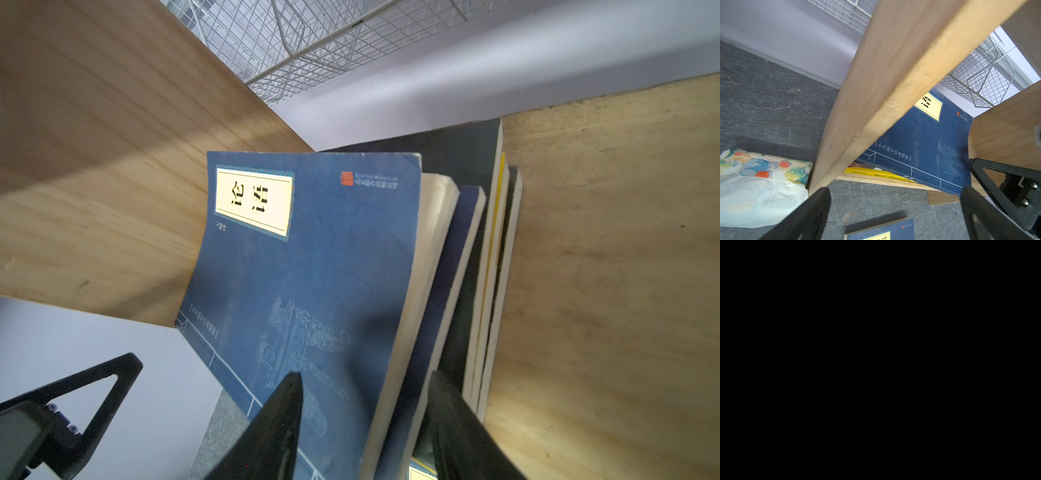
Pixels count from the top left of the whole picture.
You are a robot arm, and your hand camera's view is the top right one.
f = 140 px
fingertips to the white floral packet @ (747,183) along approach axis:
9.5 cm
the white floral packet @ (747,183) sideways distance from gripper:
left 23.3 cm
